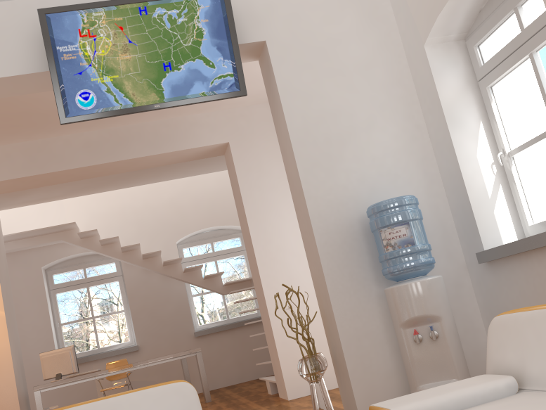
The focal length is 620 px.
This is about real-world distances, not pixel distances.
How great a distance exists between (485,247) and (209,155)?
396cm

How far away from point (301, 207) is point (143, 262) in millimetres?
5743

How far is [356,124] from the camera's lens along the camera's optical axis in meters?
4.93

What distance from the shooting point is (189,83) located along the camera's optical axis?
4.64m

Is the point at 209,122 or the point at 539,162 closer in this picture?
the point at 539,162

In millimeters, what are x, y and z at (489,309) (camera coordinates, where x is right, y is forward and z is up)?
(1591, 4627, -771)

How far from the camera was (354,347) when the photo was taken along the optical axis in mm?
4514

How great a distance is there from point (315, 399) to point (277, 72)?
2.48 meters

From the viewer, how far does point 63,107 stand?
4.42 m

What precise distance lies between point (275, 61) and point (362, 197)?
4.15 ft

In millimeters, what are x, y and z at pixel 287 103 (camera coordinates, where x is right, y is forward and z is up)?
(113, 4858, 784)

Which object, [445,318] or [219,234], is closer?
[445,318]

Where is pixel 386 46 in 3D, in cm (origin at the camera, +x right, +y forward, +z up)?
(92, 514, 129)

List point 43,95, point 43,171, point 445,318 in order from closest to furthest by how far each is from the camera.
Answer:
point 445,318 → point 43,95 → point 43,171

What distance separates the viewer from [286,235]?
7.16 metres

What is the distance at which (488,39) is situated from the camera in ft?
16.3

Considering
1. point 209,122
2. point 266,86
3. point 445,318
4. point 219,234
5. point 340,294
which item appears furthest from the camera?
point 219,234

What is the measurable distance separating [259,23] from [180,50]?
739 millimetres

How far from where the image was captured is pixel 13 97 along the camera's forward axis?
573 centimetres

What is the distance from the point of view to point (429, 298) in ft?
13.8

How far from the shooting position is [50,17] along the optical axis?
439 cm

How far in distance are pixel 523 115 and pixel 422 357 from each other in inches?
80.5

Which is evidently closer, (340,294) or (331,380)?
(340,294)
